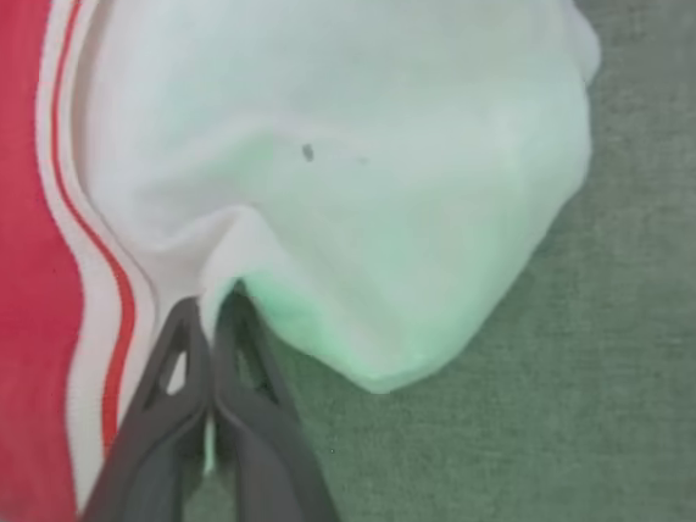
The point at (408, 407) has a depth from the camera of 13 cm.
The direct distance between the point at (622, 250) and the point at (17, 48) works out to 13 cm.
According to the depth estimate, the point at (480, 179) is 11 cm from the camera.
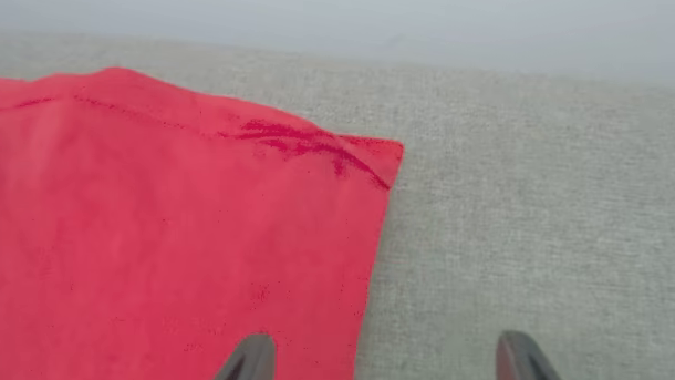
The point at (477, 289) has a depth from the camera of 22 cm.
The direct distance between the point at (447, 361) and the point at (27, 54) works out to 26 cm.
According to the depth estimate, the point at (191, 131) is 26 cm from the camera.
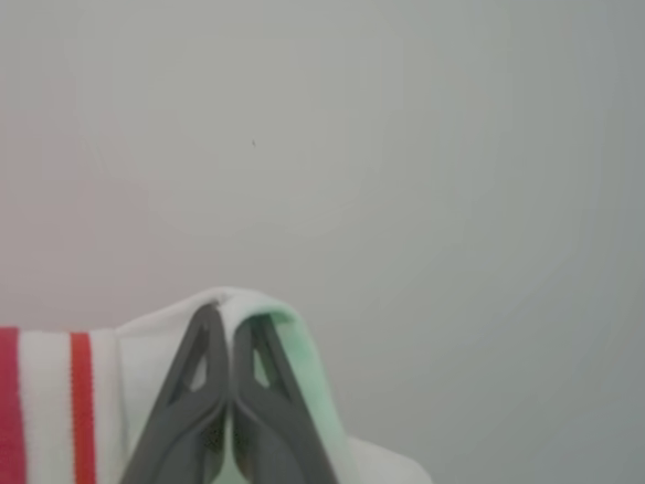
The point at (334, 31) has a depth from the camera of 25 cm.
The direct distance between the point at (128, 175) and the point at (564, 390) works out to 28 cm.
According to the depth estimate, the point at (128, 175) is 24 cm from the camera.
